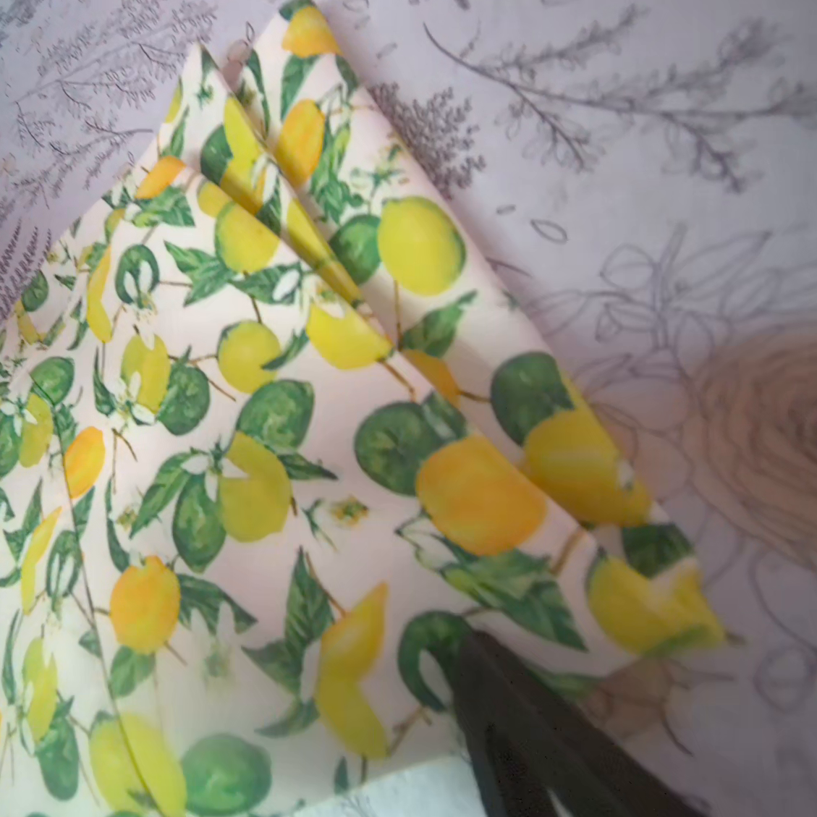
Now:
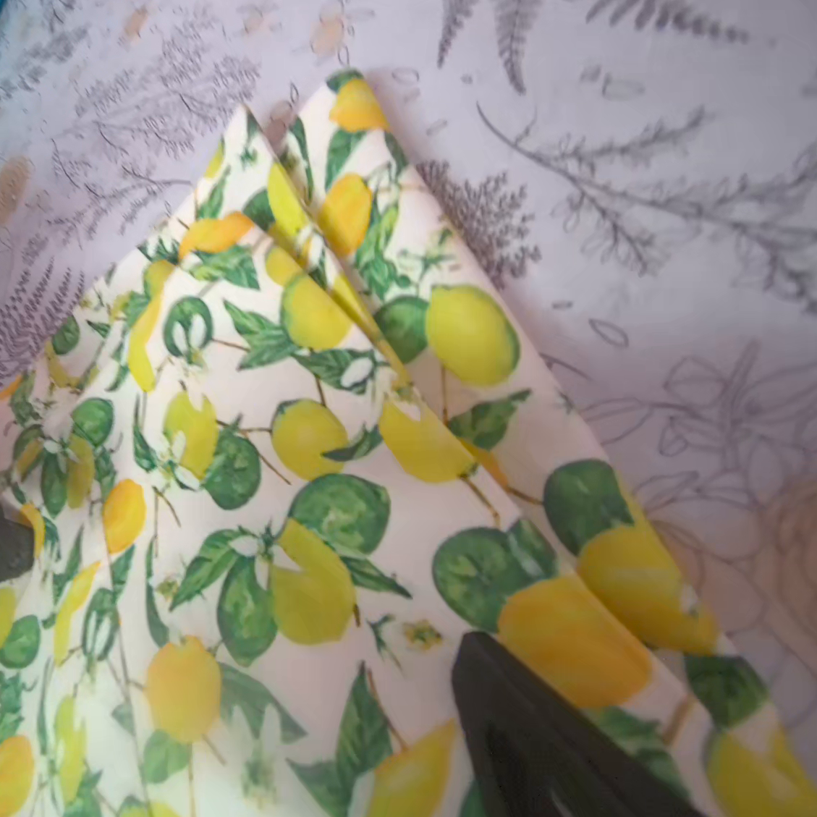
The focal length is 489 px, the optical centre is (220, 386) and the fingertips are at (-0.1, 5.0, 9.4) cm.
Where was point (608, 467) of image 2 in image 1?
[549, 357]
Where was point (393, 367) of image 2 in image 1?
[325, 278]
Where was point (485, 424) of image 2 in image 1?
[435, 332]
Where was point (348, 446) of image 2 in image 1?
[281, 354]
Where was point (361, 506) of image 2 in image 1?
[291, 405]
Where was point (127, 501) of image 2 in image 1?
[88, 448]
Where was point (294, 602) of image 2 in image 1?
[240, 506]
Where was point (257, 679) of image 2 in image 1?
[212, 581]
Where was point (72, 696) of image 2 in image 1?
[39, 637]
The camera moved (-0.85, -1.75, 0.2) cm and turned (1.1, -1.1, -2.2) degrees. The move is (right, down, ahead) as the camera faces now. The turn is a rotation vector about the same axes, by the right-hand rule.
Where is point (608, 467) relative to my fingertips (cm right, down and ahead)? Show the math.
Match in image 1: (549, 357)
Lens distortion: small, but non-square pixels can throw off triangulation
Estimated depth ≈ 10.0 cm
Right of the camera ≈ 8.0 cm
Down from the camera ≈ 1.5 cm
From the fingertips = (right, down, depth) - fingertips = (8.0, 1.5, 10.0) - (-0.1, 5.0, 9.4) = (8.1, -3.5, 0.6) cm
Between the fingers? no
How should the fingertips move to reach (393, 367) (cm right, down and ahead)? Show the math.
Match in image 1: (325, 278)
Lens distortion: small
With the camera's turn undone = (325, 278) rotated by (-1.1, 1.1, 2.2) degrees = (338, 292)
Disparity in y = 292 - 367 = -75 px
Pixels from centre = 292 - 386 = -94 px
Depth = (focal length * move down - pixels from centre * move ahead) / disparity = (489 * (-1.75) - (-94) * 0.2) / (-75) = (-855.75 - (-18.8)) / (-75) = -836.95 / (-75) = 11.2 cm
Right of the camera = (x - centre x) * depth / focal length = (393 - 220) * 11.2 / 489 = 4.0 cm
Down from the camera = (y - centre y) * depth / focal length = (367 - 386) * 11.2 / 489 = -0.4 cm
From the fingertips = (right, down, depth) - fingertips = (4.0, -0.4, 11.2) - (-0.1, 5.0, 9.4) = (4.1, -5.4, 1.8) cm
Between the fingers? no
